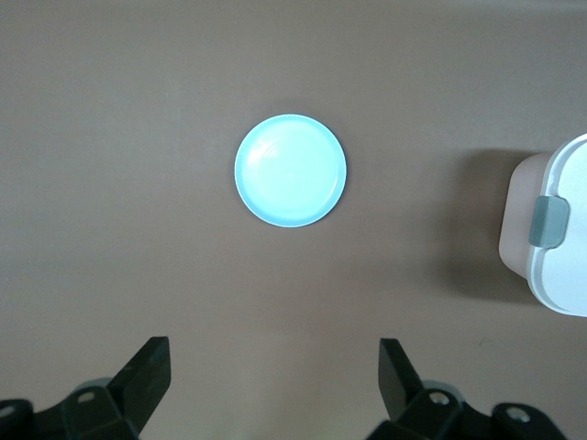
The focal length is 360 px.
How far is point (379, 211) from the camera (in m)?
0.61
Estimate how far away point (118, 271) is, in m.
0.65
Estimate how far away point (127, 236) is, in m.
0.64
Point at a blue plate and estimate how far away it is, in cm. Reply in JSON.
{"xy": [290, 165], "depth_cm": 59.9}
